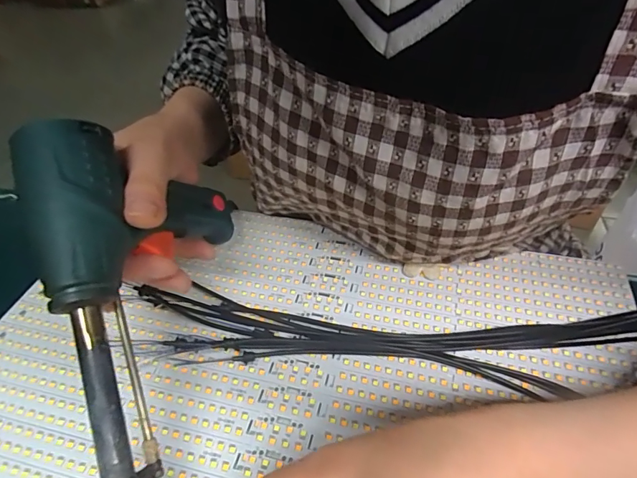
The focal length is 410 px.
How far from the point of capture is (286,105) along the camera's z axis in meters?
0.23

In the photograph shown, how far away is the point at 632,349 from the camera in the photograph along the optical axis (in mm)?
248

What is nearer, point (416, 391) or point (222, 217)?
point (416, 391)

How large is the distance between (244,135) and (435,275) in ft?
0.55

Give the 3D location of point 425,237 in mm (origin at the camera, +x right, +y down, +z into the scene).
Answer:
(63, -1, 237)

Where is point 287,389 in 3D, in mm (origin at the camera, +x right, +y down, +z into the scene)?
(-18, 90, 247)

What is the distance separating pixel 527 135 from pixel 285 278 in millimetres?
189

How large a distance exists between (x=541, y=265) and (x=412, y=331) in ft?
0.38

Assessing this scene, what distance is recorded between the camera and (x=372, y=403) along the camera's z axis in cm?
23.7

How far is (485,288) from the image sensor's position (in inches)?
11.35

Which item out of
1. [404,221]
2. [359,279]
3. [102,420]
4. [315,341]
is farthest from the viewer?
[359,279]

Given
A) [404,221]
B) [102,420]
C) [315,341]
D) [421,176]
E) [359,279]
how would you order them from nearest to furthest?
[102,420]
[421,176]
[404,221]
[315,341]
[359,279]

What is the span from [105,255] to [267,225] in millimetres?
164

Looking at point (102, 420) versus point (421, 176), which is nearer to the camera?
point (102, 420)

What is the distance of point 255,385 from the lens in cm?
24.9

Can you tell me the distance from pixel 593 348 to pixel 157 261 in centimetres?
27.0

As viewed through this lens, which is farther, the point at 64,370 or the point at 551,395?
the point at 64,370

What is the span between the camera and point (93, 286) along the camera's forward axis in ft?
0.61

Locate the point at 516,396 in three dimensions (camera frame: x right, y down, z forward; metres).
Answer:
(0.116, 0.092, 0.234)

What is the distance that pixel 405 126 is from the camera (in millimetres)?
205

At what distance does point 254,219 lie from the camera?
0.35 metres

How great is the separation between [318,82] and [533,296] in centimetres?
20.6

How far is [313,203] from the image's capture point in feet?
0.89
